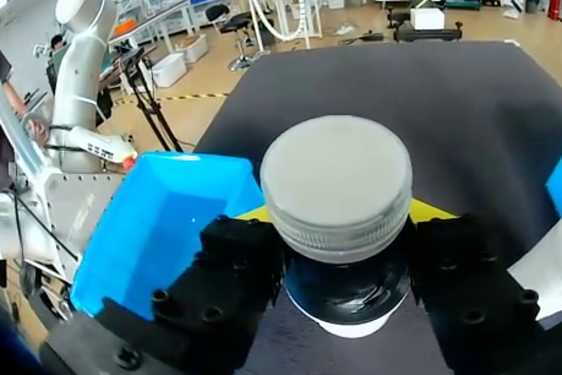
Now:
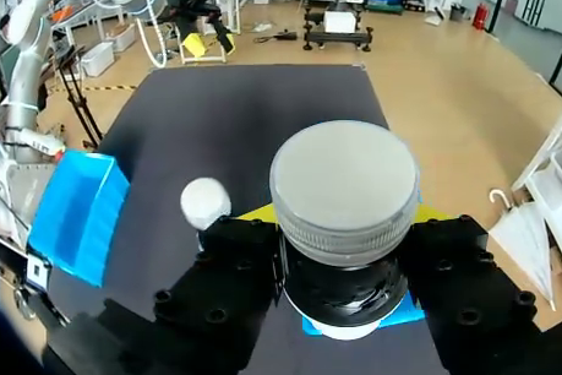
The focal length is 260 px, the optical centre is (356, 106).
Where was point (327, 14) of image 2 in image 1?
[414, 11]
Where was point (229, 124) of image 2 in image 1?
[408, 104]
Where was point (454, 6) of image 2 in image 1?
out of view
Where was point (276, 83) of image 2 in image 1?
[439, 59]
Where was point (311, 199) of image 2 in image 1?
on the gripper
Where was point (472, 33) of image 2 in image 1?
[548, 24]
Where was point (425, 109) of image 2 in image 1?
hidden
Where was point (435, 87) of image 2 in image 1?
hidden
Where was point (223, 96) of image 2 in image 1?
[380, 74]
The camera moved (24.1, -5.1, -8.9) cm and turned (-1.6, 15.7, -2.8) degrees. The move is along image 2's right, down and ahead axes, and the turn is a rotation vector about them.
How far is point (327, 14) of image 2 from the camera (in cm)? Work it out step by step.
In image 1: (414, 11)
Lens distortion: too large to triangulate
Estimated depth ≈ 242.0 cm
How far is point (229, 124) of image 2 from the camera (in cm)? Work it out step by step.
In image 1: (408, 104)
Lens distortion: too large to triangulate
Estimated depth ≈ 50.8 cm
